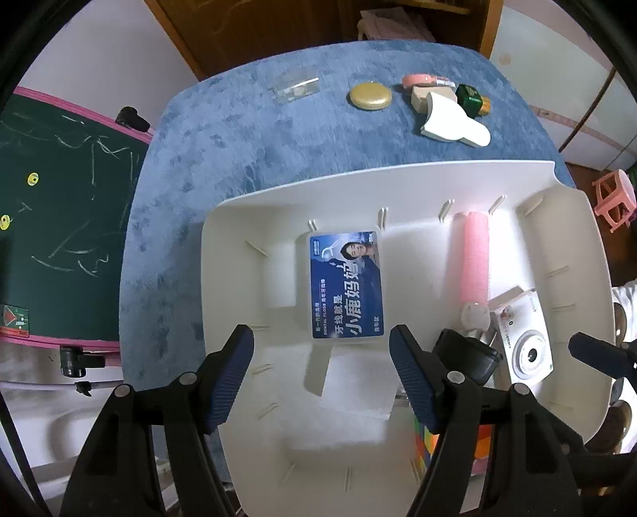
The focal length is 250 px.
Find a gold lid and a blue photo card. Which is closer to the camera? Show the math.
Gold lid: at (366, 96), depth: about 23.5 cm
Blue photo card: at (343, 261), depth: about 17.3 cm
Comparison: 17.3 < 23.5
Answer: blue photo card
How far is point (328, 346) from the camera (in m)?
0.19
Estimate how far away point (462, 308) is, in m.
0.16
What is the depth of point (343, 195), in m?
0.15
